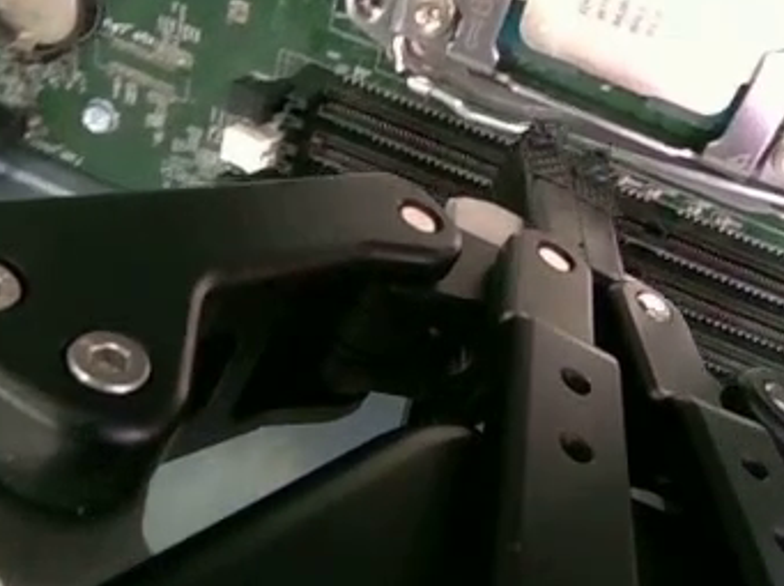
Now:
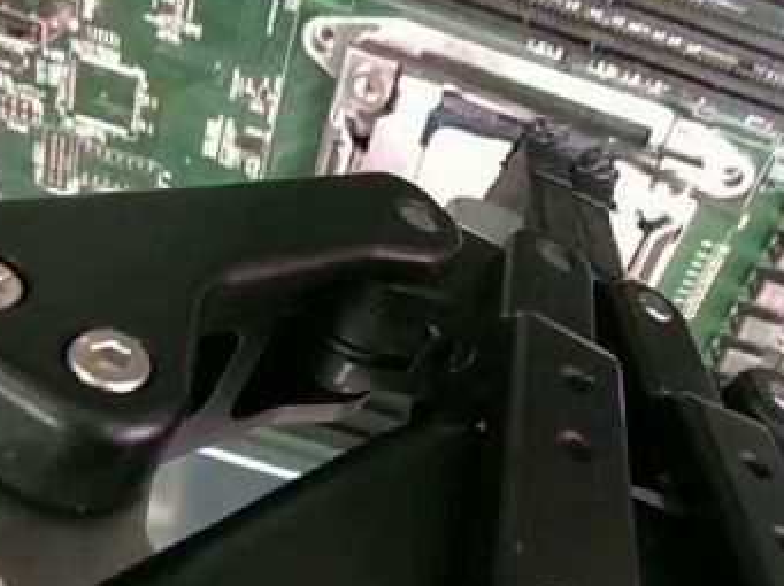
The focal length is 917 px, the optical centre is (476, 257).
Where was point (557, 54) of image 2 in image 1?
out of view
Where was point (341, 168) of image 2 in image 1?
out of view
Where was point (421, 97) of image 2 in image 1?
out of view
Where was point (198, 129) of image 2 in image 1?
out of view
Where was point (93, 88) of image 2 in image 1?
out of view
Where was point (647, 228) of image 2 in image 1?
out of view
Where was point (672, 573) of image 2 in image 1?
on the gripper
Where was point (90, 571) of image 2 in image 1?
on the gripper
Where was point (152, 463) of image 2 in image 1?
on the gripper
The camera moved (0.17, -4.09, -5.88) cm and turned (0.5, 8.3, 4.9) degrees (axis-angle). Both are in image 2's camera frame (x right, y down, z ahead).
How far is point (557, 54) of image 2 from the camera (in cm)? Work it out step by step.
In image 1: out of view, so can't triangulate
Depth by eye ≈ 19.1 cm
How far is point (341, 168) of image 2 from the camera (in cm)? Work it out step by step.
In image 1: out of view, so can't triangulate
Depth by eye ≈ 20.5 cm
